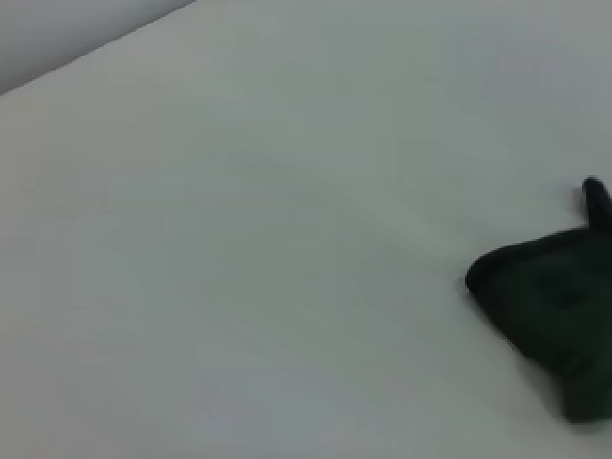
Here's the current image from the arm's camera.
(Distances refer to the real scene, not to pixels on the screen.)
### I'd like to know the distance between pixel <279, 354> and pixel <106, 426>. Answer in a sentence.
They're about 0.077m apart.

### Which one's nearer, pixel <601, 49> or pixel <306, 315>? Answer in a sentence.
Pixel <306, 315> is closest.

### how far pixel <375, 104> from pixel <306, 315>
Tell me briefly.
Roughly 0.170m in a straight line.

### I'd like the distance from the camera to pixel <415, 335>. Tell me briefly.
Approximately 0.463m.

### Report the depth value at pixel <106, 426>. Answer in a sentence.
I'd estimate 0.389m.

